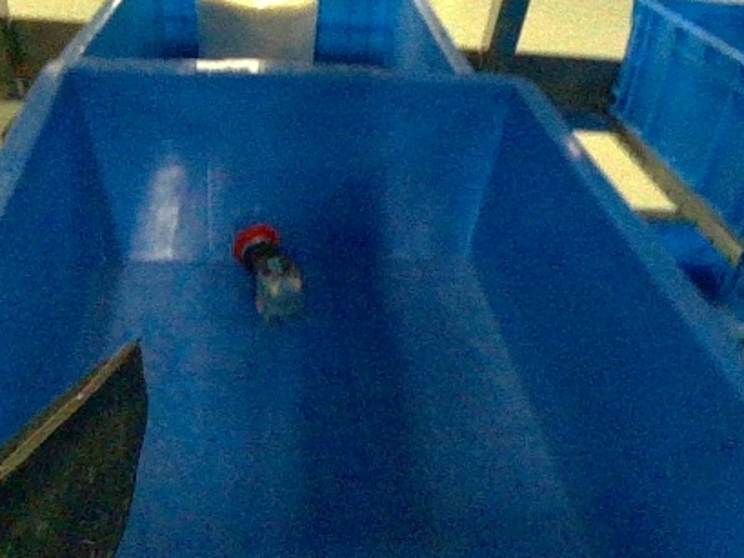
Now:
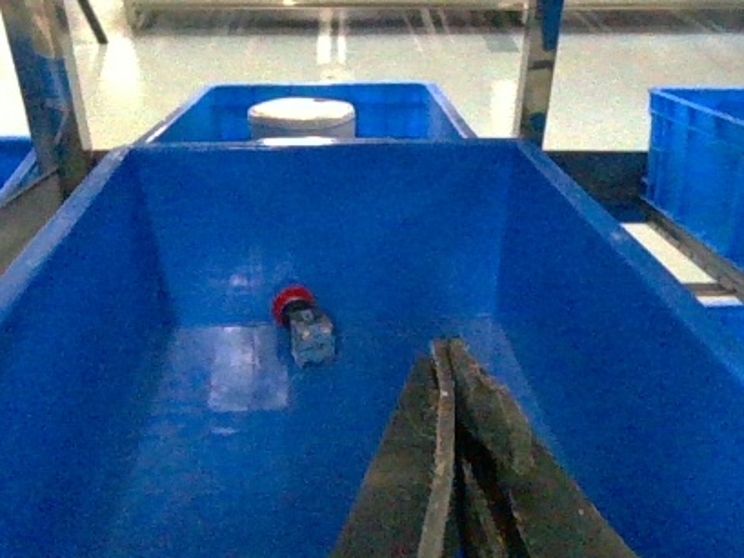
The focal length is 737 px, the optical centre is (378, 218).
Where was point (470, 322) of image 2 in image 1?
[443, 266]
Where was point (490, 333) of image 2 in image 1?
[464, 282]
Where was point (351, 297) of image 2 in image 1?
[319, 236]
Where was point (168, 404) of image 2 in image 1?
hidden
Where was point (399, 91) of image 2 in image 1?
out of view
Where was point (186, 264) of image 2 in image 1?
[135, 196]
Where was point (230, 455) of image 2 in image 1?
[193, 430]
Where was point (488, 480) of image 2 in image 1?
on the gripper
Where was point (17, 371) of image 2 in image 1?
out of view
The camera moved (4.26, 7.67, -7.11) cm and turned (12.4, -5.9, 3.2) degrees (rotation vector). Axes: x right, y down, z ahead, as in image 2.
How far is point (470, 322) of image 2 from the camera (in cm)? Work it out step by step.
Same point in image 1: (443, 266)
Lens distortion: small
Corrected for the turn = (443, 266) rotated by (-12.4, 5.9, -3.2) degrees = (532, 427)
Parallax in y = 427 - 322 = 105 px
Pixels from centre = 427 - 218 = 209 px
Depth = (focal length * move down - pixels from centre * move ahead) / parallax = (737 * 7.67 - 209 * (-7.11)) / 105 = (5652.79 - (-1485.99)) / 105 = 7138.78 / 105 = 68.0 cm
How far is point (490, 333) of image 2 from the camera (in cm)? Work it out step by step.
Same point in image 1: (464, 282)
Lens distortion: small
Corrected for the turn = (464, 282) rotated by (-12.4, 5.9, -3.2) degrees = (556, 444)
Parallax in y = 444 - 333 = 111 px
Pixels from centre = 444 - 218 = 226 px
Depth = (focal length * move down - pixels from centre * move ahead) / parallax = (737 * 7.67 - 226 * (-7.11)) / 111 = (5652.79 - (-1606.86)) / 111 = 7259.65 / 111 = 65.4 cm
